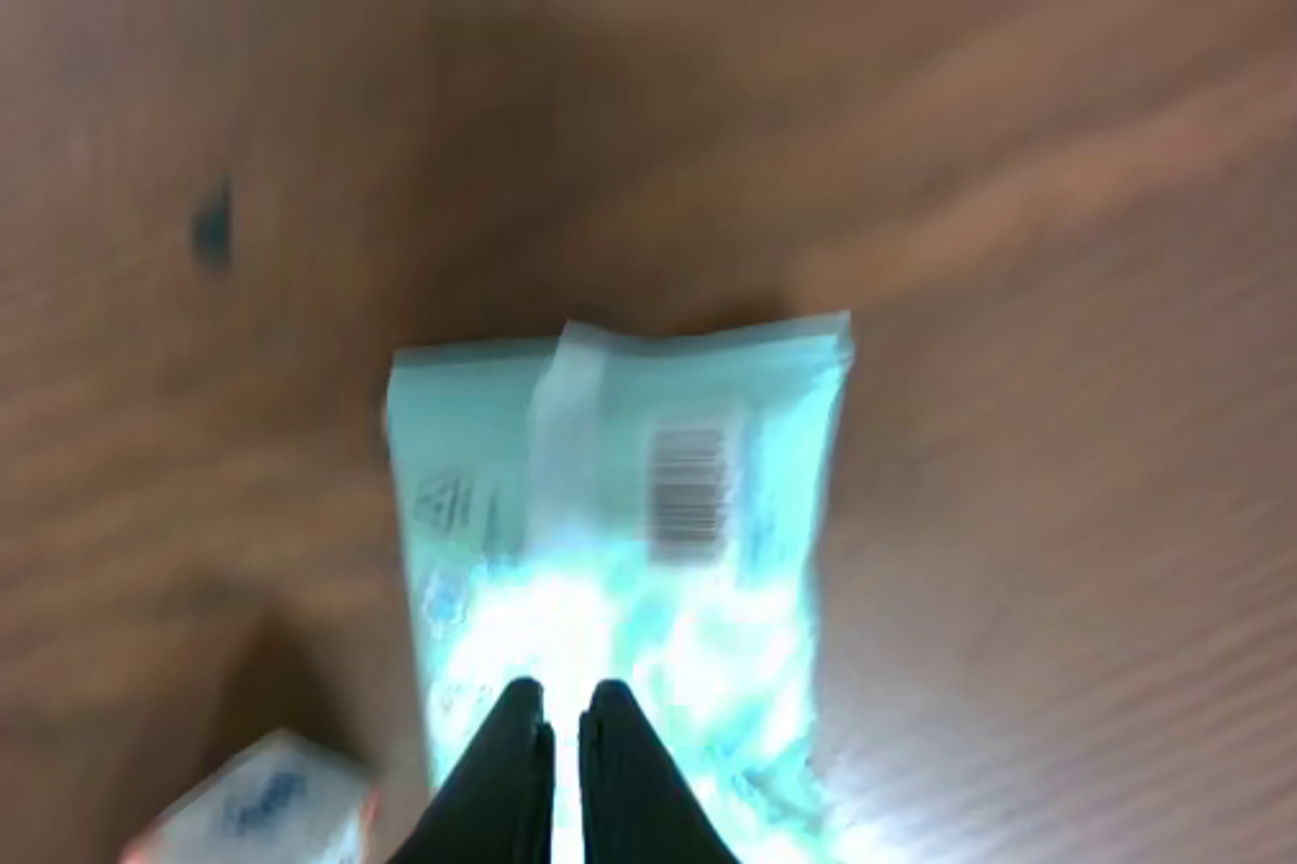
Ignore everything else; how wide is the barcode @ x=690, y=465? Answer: around 13 mm
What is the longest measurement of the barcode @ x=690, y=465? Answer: around 23 mm
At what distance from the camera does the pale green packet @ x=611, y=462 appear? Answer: around 141 mm
